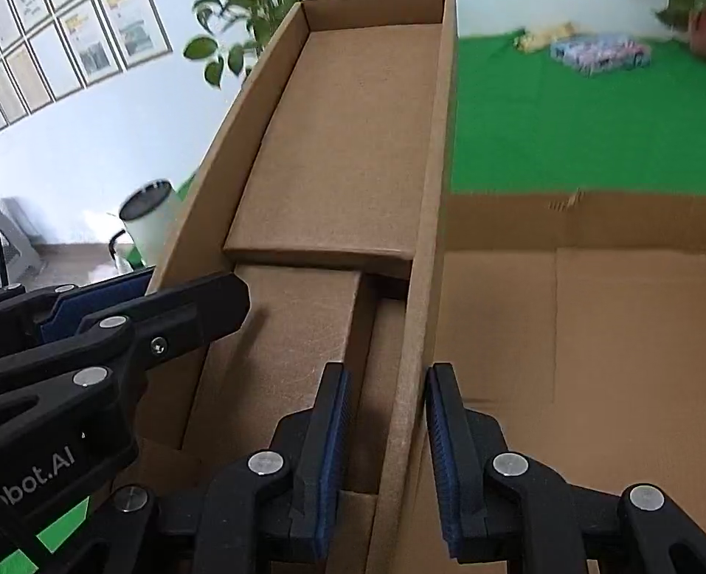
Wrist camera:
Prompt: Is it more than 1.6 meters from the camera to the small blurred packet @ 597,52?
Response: no

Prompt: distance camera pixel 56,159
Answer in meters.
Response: about 1.697 meters

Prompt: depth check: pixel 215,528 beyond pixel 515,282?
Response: no

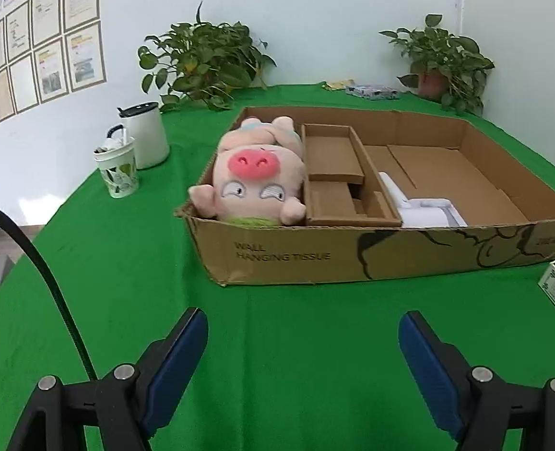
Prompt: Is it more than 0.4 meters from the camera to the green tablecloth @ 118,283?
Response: no

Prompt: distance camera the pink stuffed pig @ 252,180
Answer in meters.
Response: about 0.249 meters

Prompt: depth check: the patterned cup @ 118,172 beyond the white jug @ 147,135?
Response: no

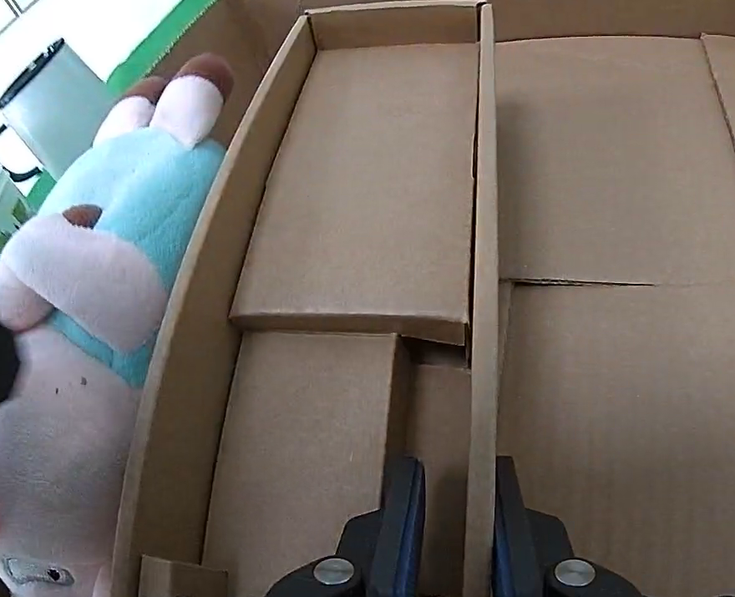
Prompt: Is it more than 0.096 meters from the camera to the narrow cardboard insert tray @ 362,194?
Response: yes

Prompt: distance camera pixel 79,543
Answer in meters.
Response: about 0.088 meters

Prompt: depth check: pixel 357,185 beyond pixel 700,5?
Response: no

